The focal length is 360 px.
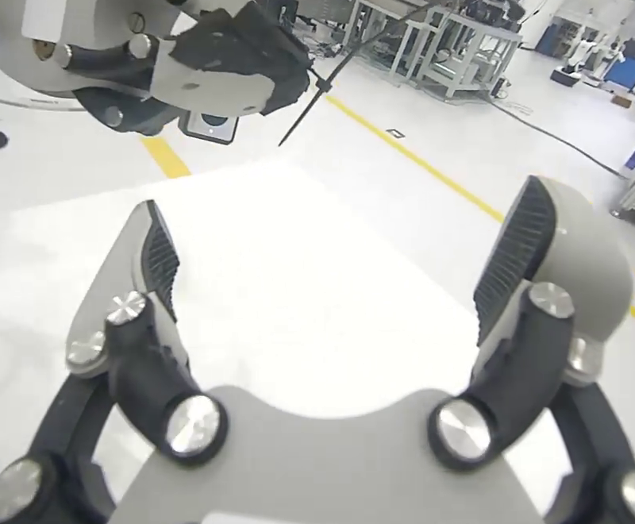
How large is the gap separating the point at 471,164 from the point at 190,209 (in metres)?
2.53

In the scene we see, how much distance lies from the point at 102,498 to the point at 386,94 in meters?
3.49

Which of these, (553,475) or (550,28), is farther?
(550,28)

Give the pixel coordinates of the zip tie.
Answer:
(321,86)

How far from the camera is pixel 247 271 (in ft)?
1.35

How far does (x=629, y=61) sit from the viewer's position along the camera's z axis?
14.726 feet

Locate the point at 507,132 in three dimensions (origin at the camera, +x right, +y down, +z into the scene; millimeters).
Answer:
(1899, -1281, 3223)

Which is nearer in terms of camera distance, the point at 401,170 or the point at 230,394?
the point at 230,394

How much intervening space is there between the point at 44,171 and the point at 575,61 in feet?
22.23

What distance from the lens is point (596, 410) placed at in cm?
7.4

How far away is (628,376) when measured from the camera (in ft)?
5.03

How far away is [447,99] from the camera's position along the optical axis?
11.159ft

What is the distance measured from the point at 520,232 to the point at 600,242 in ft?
0.05

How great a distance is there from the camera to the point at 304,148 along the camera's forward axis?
2.04 metres

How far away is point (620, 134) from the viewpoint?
393.3 centimetres

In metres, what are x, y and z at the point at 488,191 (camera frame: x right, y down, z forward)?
(1.160, -0.484, 2.290)

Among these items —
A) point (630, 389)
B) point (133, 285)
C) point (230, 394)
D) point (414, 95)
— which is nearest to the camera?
point (230, 394)

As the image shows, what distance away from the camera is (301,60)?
115 mm
